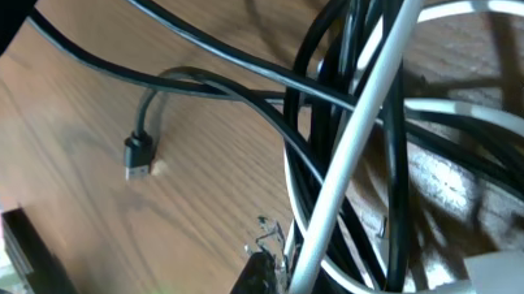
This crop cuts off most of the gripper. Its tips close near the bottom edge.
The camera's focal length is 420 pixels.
Measured left/right from the fingertips, the small plug at (x=139, y=152) sits 0.070 m left.
The small plug at (x=139, y=152) appears at a camera distance of 0.223 m.
